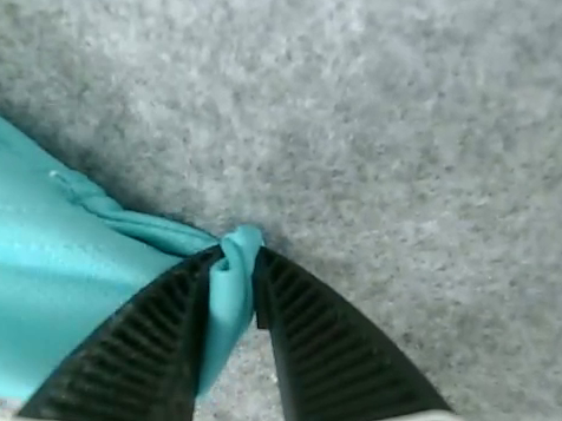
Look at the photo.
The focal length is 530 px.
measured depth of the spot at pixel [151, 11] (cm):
9.4
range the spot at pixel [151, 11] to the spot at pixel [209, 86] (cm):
1.7
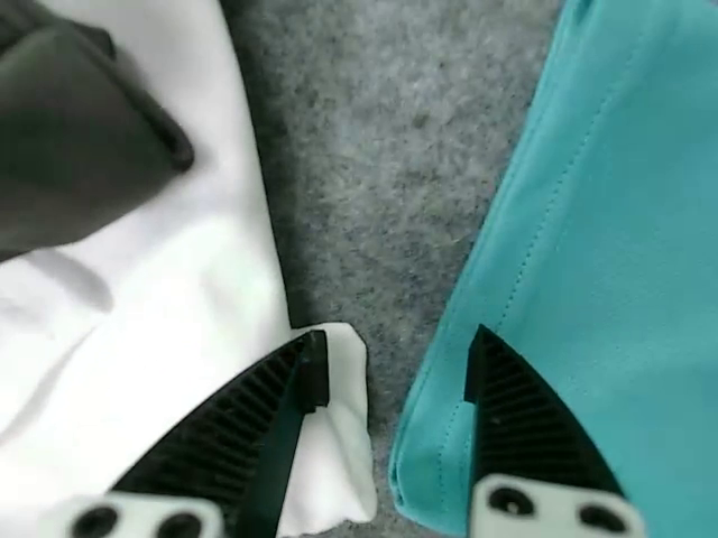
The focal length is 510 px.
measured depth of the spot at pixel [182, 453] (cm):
8.7
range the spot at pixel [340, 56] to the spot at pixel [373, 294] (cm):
5.9
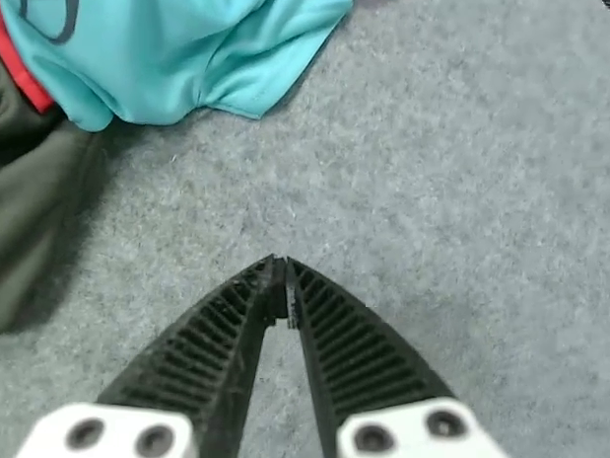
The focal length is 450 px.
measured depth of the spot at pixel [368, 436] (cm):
7.6
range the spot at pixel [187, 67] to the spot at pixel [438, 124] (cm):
16.8
